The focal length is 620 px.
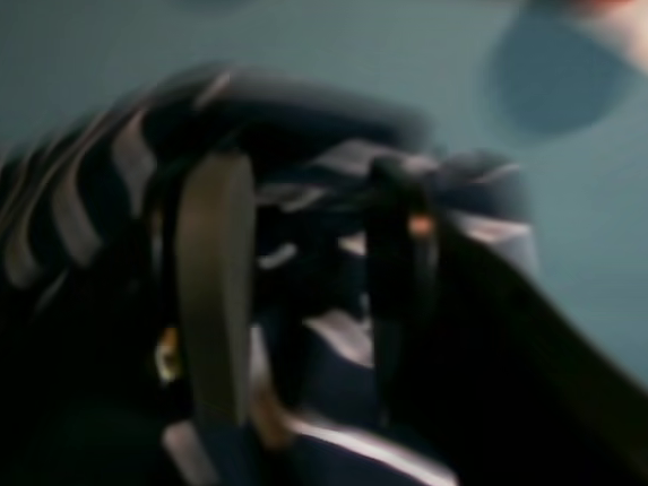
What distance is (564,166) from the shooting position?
0.294 m

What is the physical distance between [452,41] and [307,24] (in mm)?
78

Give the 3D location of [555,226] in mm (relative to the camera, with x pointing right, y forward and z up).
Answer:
(106, 287, 8)

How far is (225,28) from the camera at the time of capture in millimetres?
336

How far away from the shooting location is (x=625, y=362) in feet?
0.876

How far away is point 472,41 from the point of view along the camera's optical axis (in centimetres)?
31.8

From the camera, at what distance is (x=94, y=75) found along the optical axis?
1.102ft

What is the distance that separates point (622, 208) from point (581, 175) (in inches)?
0.91

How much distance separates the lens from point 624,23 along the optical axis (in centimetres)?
31.1

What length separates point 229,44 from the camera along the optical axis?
33.3cm

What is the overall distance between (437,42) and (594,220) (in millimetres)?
119

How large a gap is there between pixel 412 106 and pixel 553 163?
0.239 feet

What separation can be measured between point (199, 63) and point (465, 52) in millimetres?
140

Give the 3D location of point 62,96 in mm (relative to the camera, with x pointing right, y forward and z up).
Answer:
(-144, 334, 80)

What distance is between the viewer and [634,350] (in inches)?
10.54

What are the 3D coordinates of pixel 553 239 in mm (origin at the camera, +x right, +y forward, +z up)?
(104, 285, 2)

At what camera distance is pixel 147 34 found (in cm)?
34.0

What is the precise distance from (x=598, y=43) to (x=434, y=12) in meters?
0.083
